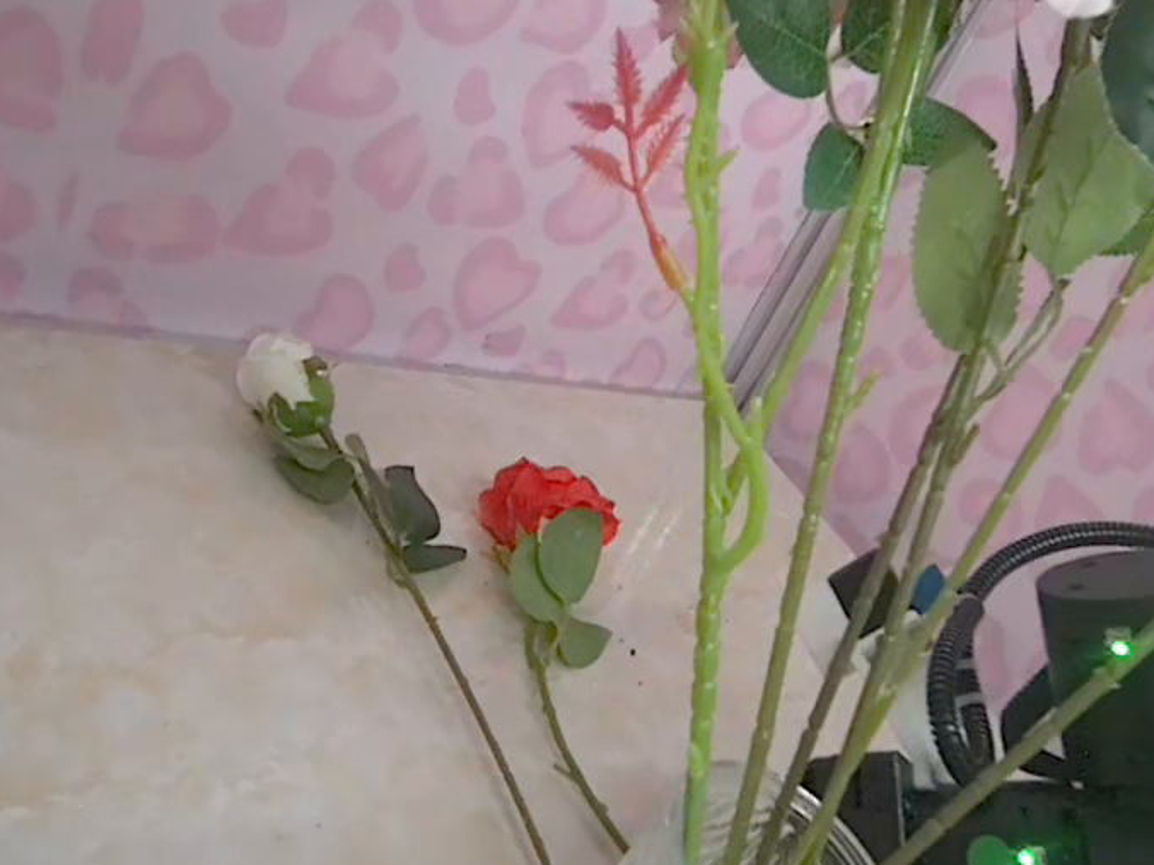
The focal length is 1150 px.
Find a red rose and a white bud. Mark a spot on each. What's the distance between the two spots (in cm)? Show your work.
Red rose: at (543, 500), depth ≈ 66.7 cm
White bud: at (279, 367), depth ≈ 65.6 cm
Offset in the image plane ≈ 16.7 cm
Depth offset = 66.7 - 65.6 = 1.1 cm
Straight-line distance = √(offset in the image plane² + depth offset²) = √(16.7² + 1.1²) = 16.7 cm
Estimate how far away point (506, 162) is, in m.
0.802
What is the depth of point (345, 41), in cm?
69.0
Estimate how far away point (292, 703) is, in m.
0.517
